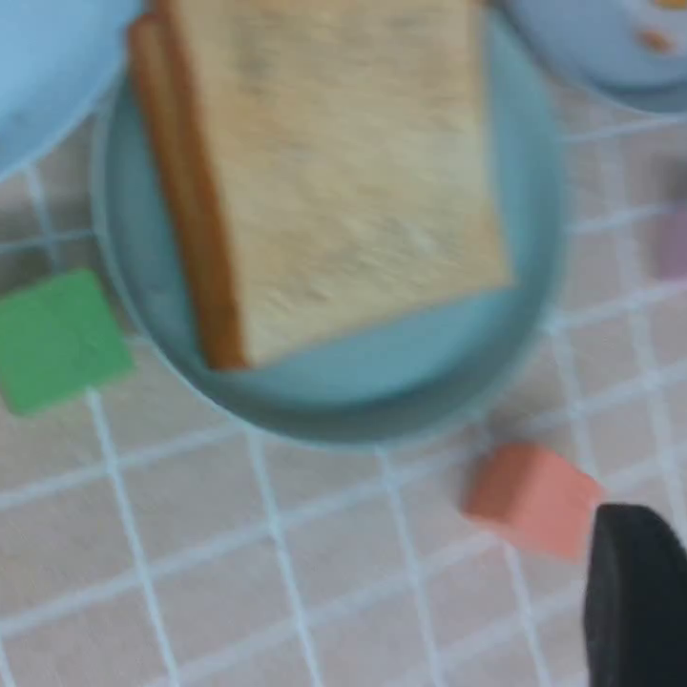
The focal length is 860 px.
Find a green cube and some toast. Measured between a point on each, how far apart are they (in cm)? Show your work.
Green cube: pixel (50, 335), depth ≈ 24.6 cm
Toast: pixel (313, 96), depth ≈ 25.8 cm
Gap across the image ≈ 10.3 cm
Depth gap = 25.8 − 24.6 = 1.2 cm
Total distance = √(gap across the image² + depth gap²) = √(10.3² + 1.2²) = 10.4 cm
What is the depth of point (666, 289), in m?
0.404
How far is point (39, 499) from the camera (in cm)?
27.5
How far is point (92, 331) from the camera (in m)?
0.251
